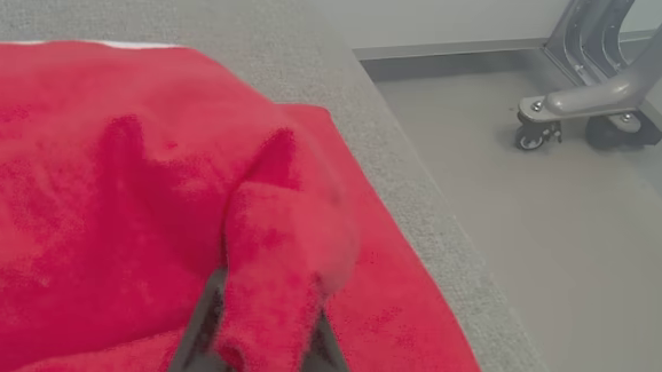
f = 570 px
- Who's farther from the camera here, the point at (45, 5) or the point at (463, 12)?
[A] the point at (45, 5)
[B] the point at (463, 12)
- [B]
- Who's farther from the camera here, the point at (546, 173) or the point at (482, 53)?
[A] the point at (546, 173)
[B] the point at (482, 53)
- [B]
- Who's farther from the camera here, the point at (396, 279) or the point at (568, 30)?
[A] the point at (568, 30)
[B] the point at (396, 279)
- [A]
